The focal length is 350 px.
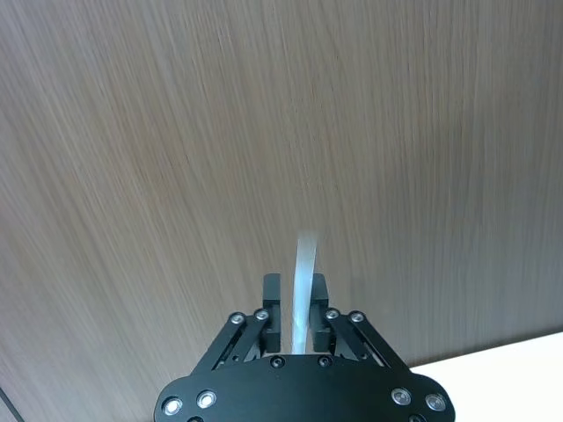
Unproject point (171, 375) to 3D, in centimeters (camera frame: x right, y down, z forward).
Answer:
(-10.5, 15.7, 33.0)

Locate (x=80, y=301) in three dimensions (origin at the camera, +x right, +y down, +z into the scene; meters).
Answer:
(-0.169, 0.075, 0.289)

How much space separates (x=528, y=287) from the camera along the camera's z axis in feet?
1.094

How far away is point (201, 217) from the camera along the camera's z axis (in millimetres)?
269

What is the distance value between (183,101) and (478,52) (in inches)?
8.19

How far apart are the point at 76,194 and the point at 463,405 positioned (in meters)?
0.368

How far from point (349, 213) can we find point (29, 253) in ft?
0.834

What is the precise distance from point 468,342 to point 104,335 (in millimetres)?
355

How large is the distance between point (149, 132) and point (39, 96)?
0.072 meters

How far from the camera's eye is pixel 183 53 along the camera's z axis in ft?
0.729

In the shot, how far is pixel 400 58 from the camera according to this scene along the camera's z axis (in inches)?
9.34

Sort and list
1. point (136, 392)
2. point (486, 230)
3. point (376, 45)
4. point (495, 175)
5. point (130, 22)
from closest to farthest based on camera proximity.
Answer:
point (130, 22), point (376, 45), point (495, 175), point (486, 230), point (136, 392)

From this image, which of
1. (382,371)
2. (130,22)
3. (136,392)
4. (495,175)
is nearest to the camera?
(382,371)

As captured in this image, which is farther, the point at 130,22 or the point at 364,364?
the point at 130,22

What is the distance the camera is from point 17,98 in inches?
8.78

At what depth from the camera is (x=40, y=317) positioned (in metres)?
0.292

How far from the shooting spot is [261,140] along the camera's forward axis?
0.250 m

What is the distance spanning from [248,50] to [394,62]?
101 mm

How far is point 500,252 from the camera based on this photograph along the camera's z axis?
313 mm

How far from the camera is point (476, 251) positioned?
31.0 cm

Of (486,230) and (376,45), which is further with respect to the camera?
(486,230)

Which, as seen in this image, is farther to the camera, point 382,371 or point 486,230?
point 486,230

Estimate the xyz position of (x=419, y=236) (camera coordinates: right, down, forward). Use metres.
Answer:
(0.119, 0.020, 0.297)
